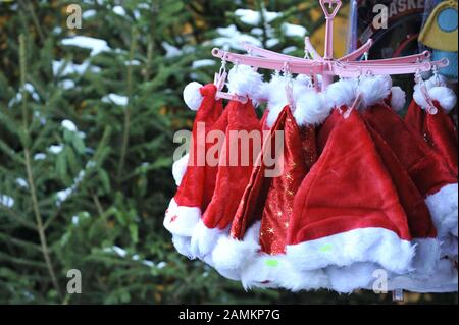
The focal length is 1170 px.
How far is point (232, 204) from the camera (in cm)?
225.5
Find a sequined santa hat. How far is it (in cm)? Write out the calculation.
Position in the image: (274, 202)
Edges: (248, 287), (305, 88)
Apparent span = sqrt((305 - 248)^2 + (287 - 88)^2) = 207 px
Real span: about 39.4 cm
Depth = focal length * real span / apparent span = 1170 * 39.4 / 207 = 222.7 cm
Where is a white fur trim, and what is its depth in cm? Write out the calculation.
Position in the image: (354, 251)
Edges: (287, 252), (414, 250)
Apparent span = sqrt((414 - 287)^2 + (252 - 250)^2) = 127 px
Real span: about 22.6 cm
Depth = focal length * real span / apparent span = 1170 * 22.6 / 127 = 208.2 cm
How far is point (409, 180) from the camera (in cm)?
216.2
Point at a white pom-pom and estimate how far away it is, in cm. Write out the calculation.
Position in the image: (311, 108)
Edges: (295, 119), (324, 97)
Apparent span = sqrt((324 - 295)^2 + (119 - 97)^2) = 36 px
Real span: about 7.0 cm
Depth = focal length * real span / apparent span = 1170 * 7.0 / 36 = 227.5 cm
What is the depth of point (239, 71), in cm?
229.2
